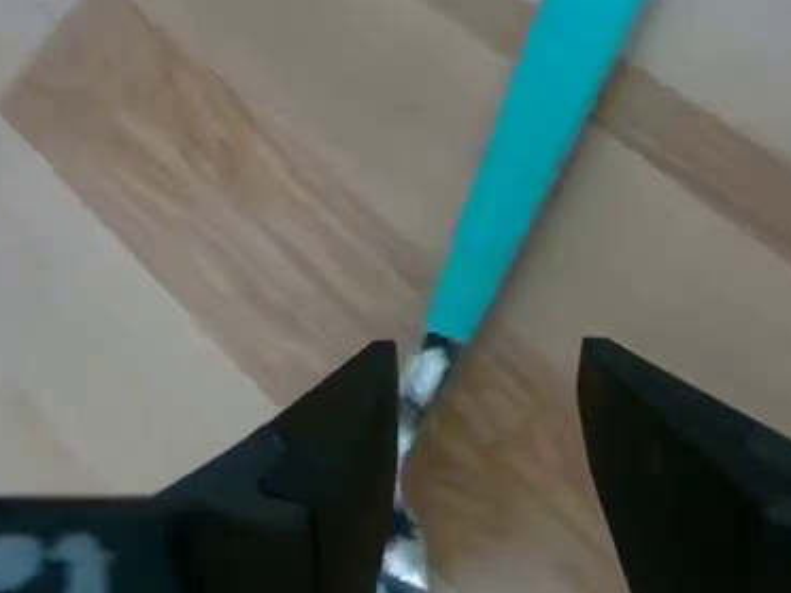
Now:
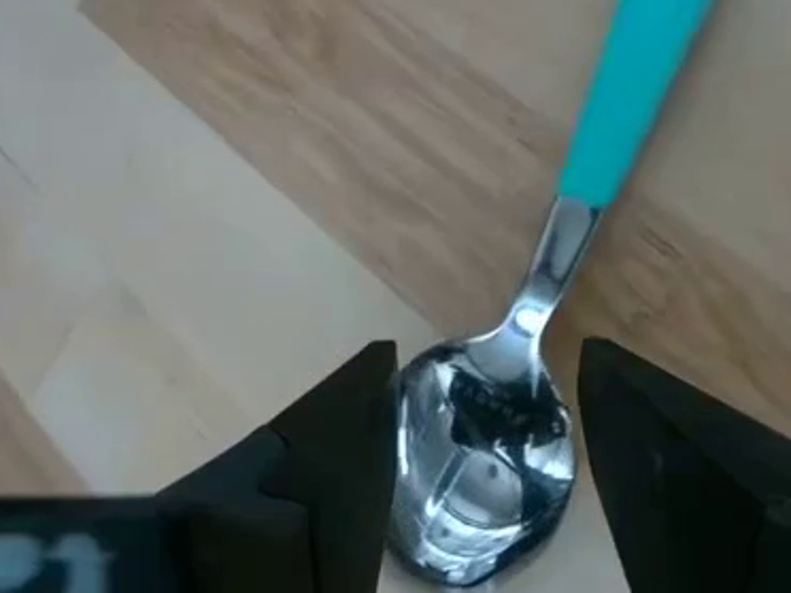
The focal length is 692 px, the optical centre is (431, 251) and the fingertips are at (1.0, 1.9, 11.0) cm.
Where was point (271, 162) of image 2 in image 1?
[170, 273]
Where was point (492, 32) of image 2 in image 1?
[380, 168]
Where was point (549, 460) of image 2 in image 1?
[407, 570]
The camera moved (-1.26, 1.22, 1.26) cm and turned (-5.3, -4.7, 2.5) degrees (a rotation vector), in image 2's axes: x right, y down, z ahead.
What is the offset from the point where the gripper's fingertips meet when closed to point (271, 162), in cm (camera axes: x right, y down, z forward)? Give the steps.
In image 1: (170, 273)
Lens distortion: small
Corrected for the turn = (170, 273) rotated by (5.3, 4.7, -2.5) degrees = (233, 219)
Shift in y = 219 − 162 = 57 px
Pixels from centre = 219 − 251 = -32 px
Depth = (focal length × move down − pixels from centre × move ahead) ÷ shift = (692 × 1.22 − (-32) × 1.26) ÷ 57 = (844.24 − (-40.32)) ÷ 57 = 884.56 ÷ 57 = 15.5 cm
Right of the camera = (x − centre x) × depth ÷ focal length = (271 − 431) × 15.5 ÷ 692 = -3.6 cm
Down from the camera = (y − centre y) × depth ÷ focal length = (162 − 251) × 15.5 ÷ 692 = -2.0 cm
From the fingertips = (right, down, depth) − fingertips = (-3.6, -2.0, 15.5) − (1.0, 1.9, 11.0) = (-4.6, -3.9, 4.5) cm
Between the fingers? no
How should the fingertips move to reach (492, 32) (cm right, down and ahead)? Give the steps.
In image 1: (380, 168)
Lens distortion: small
Corrected for the turn = (380, 168) rotated by (5.3, 4.7, -2.5) degrees = (432, 104)
Shift in y = 104 − 32 = 72 px
Pixels from centre = 104 − 251 = -147 px
Depth = (focal length × move down − pixels from centre × move ahead) ÷ shift = (692 × 1.22 − (-147) × 1.26) ÷ 72 = (844.24 − (-185.22)) ÷ 72 = 1029.46 ÷ 72 = 14.3 cm
Right of the camera = (x − centre x) × depth ÷ focal length = (492 − 431) × 14.3 ÷ 692 = 1.3 cm
Down from the camera = (y − centre y) × depth ÷ focal length = (32 − 251) × 14.3 ÷ 692 = -4.5 cm
From the fingertips = (right, down, depth) − fingertips = (1.3, -4.5, 14.3) − (1.0, 1.9, 11.0) = (0.3, -6.4, 3.3) cm
Between the fingers? no
